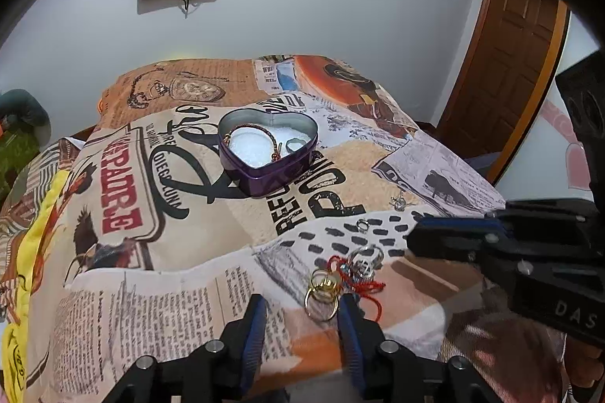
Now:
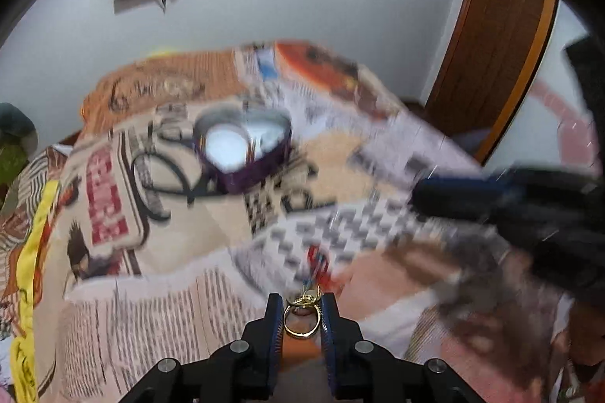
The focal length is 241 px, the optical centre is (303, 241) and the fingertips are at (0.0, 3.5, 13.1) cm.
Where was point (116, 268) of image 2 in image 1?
[126, 260]
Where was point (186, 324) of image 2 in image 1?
[200, 323]
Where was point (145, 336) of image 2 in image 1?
[153, 333]
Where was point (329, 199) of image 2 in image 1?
[356, 206]
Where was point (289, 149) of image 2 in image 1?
[314, 155]
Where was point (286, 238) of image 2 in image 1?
[315, 241]
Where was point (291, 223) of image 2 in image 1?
[319, 226]
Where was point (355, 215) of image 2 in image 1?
[382, 222]
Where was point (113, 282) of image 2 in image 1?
[122, 273]
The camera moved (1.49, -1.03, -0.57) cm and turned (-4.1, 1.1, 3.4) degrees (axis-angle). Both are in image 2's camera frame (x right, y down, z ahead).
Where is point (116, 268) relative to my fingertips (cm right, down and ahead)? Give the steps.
Same point in image 1: (126, 260)
Lens distortion: too large to triangulate
Depth by eye ≈ 14.8 cm
Right of the camera ≈ -14.9 cm
Down from the camera ≈ 2.2 cm
Offset = (right, down, depth) - fingertips = (-14.9, 2.2, 14.8) - (0.0, 3.5, 13.1) = (-14.9, -1.3, 1.7) cm
Between the fingers? no
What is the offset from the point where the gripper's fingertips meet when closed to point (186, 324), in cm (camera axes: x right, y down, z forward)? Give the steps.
Same point in image 1: (200, 323)
Lens distortion: too large to triangulate
Depth by eye ≈ 13.4 cm
Right of the camera ≈ -7.5 cm
Down from the camera ≈ 5.3 cm
Offset = (right, down, depth) - fingertips = (-7.5, 5.3, 13.4) - (0.0, 3.5, 13.1) = (-7.5, 1.8, 0.3) cm
Between the fingers? no
